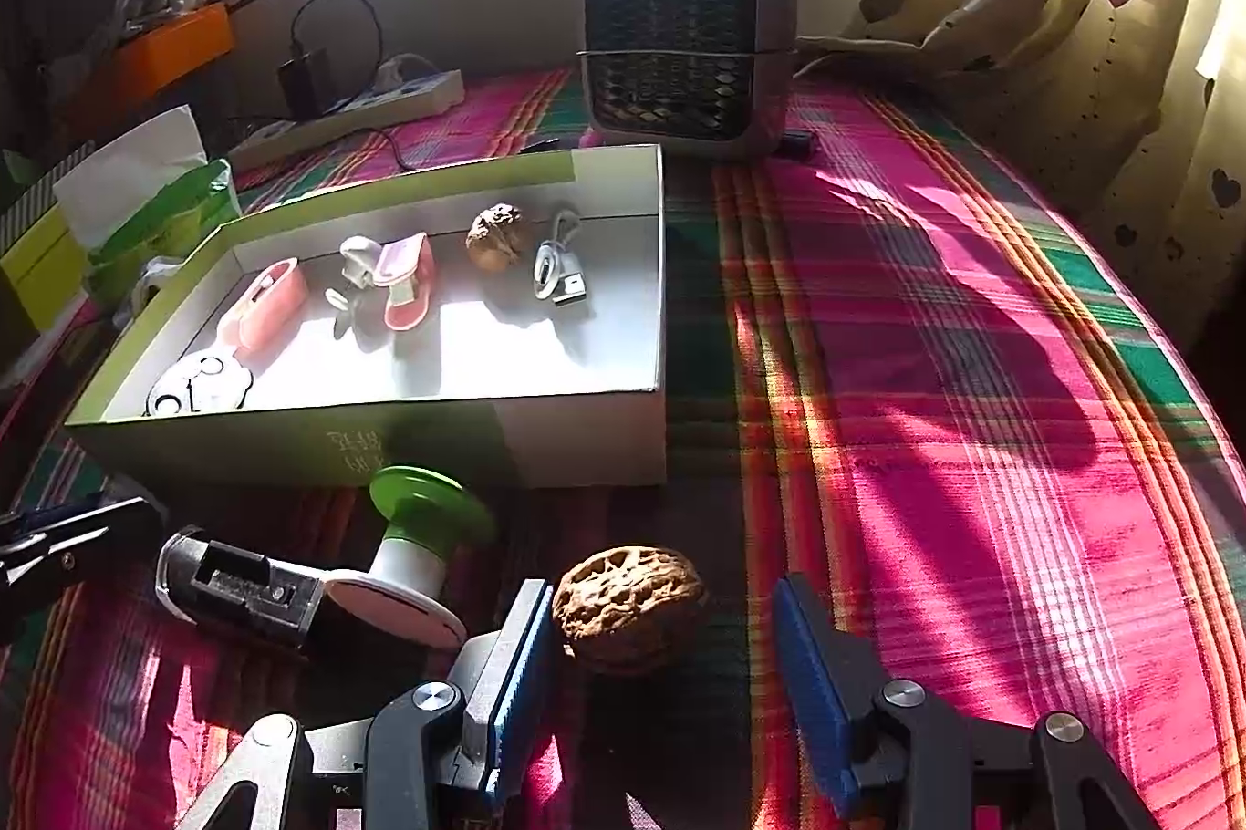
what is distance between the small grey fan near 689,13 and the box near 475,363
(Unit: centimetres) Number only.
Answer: 20
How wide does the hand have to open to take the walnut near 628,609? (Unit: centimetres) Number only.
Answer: 3
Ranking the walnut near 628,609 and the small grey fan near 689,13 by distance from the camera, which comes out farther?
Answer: small grey fan
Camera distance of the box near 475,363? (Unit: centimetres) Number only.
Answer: 18
